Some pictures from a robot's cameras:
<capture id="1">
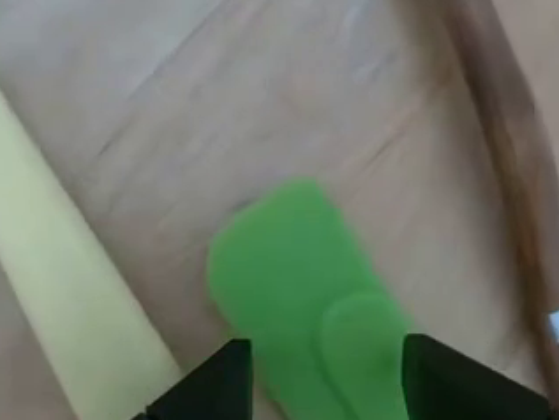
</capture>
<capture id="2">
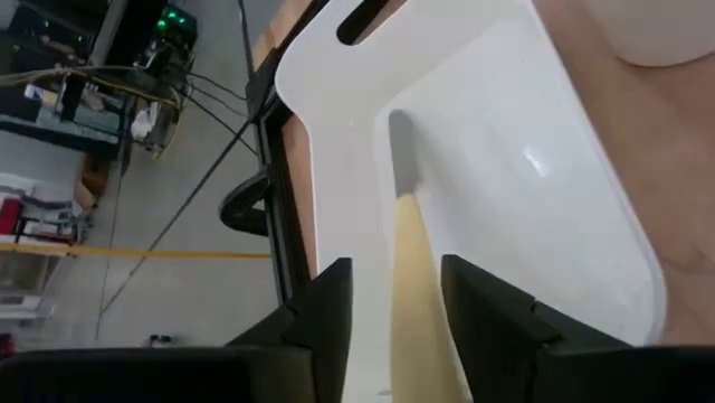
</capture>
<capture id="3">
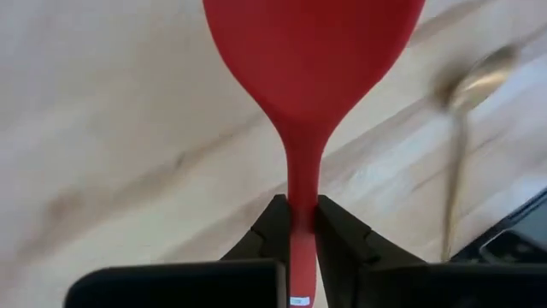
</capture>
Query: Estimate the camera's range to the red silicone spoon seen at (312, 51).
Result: 7.9 centimeters
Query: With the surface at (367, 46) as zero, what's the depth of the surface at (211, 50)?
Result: 5.2 centimeters
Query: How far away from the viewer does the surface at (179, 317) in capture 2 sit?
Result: 238.2 centimeters
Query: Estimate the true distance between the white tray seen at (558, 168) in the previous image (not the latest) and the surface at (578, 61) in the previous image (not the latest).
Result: 4.8 centimeters
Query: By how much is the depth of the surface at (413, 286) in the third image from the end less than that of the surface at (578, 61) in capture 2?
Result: 2.7 centimeters
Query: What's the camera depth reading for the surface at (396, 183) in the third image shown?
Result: 20.9 centimeters
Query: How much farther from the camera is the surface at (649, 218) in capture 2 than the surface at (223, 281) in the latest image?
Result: 9.0 centimeters
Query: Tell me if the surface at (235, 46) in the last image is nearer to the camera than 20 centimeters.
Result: Yes
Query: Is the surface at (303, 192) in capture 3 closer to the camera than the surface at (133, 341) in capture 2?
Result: Yes
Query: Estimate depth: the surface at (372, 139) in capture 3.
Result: 18.6 centimeters
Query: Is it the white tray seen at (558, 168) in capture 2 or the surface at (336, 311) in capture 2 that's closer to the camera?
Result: The surface at (336, 311) in capture 2
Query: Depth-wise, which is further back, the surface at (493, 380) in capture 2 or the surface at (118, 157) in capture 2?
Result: The surface at (118, 157) in capture 2
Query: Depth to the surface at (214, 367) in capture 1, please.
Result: 8.7 centimeters
